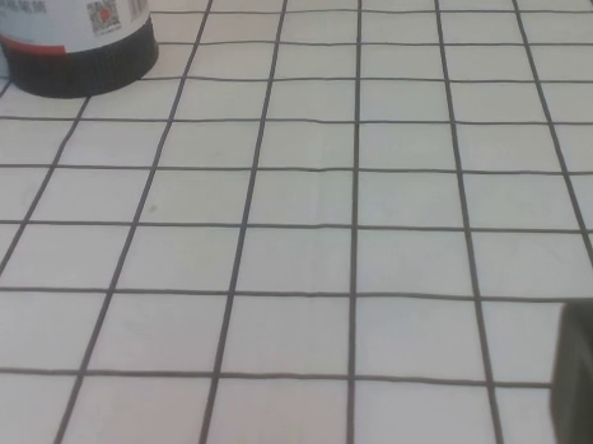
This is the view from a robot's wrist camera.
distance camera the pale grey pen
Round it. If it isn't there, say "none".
none
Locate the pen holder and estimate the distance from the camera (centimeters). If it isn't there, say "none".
<66, 3>, 38 cm
